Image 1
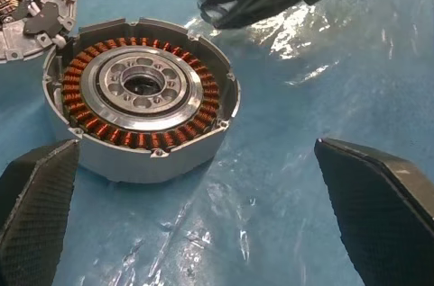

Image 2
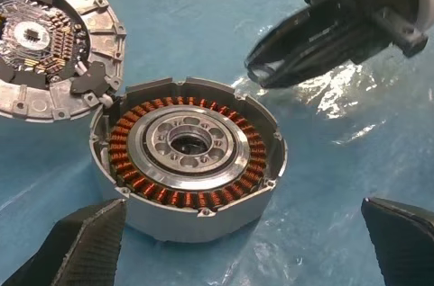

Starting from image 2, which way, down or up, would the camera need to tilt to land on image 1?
Down

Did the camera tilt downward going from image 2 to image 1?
Yes

